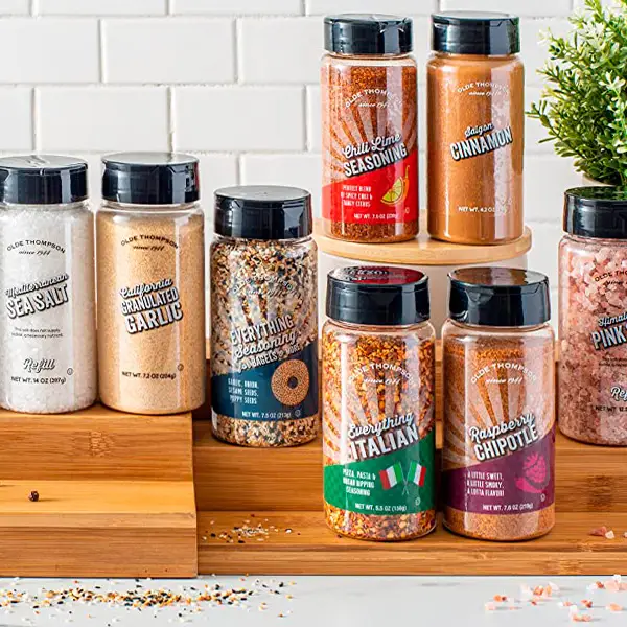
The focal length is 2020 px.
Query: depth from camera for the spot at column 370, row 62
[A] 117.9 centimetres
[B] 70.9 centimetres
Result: [A] 117.9 centimetres
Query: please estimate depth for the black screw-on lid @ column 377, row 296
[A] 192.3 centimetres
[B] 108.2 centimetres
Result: [B] 108.2 centimetres
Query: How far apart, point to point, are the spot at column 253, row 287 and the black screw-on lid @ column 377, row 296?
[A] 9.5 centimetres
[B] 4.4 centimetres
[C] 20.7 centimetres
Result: [A] 9.5 centimetres
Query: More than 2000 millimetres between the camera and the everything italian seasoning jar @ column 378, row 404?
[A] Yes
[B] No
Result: [B] No
